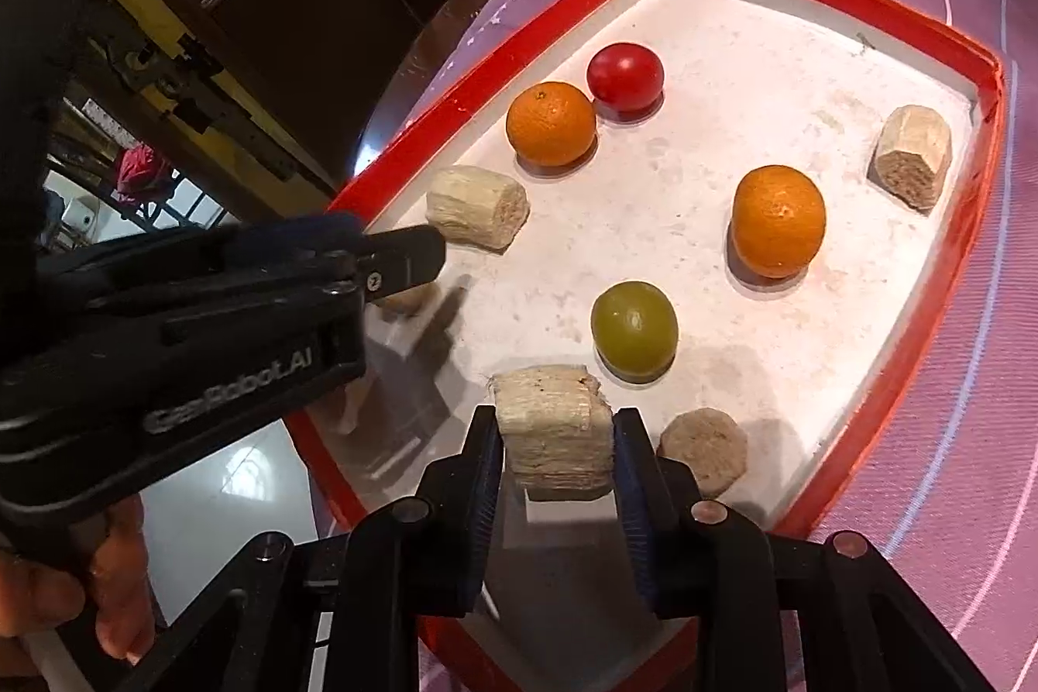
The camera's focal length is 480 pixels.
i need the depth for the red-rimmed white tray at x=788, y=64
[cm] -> 17.8
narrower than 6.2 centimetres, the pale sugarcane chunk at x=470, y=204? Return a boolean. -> True
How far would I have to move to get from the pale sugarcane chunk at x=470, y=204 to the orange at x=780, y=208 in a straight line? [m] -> 0.105
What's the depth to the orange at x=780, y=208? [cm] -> 12.1
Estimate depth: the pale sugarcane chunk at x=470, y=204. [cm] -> 16.8
